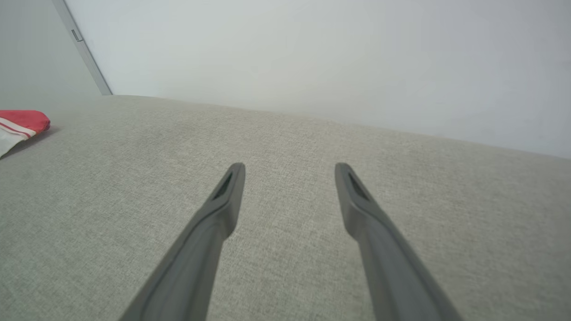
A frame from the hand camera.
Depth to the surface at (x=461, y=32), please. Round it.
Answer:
33 cm.
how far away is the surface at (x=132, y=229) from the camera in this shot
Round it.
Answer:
18 cm.
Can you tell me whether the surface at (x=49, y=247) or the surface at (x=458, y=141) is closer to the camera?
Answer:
The surface at (x=49, y=247).
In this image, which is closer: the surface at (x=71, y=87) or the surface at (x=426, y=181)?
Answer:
The surface at (x=426, y=181).
